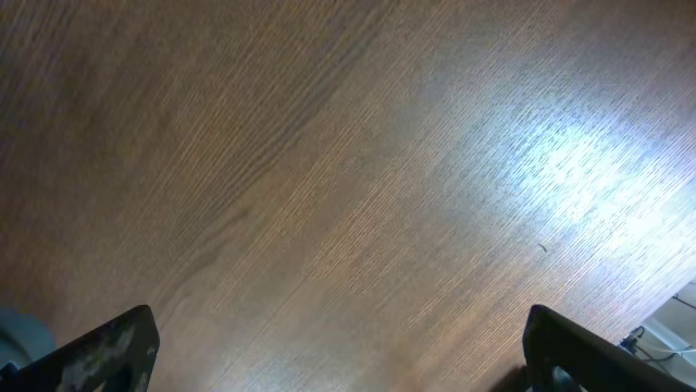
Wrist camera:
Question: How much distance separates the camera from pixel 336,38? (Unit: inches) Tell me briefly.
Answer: Looks like 10.0 inches.

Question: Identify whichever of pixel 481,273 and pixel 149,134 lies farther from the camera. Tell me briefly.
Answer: That would be pixel 481,273.

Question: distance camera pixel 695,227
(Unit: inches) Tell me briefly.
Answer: Pixel 695,227 sits about 12.5 inches away.

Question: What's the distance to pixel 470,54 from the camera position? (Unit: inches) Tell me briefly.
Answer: 10.3 inches from the camera.

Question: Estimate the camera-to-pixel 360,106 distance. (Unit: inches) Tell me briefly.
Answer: Looks like 10.6 inches.

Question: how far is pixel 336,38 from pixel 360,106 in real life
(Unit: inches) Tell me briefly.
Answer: Around 2.0 inches, point to point.

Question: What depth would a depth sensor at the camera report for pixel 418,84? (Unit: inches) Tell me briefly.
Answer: Roughly 10.5 inches from the viewpoint.

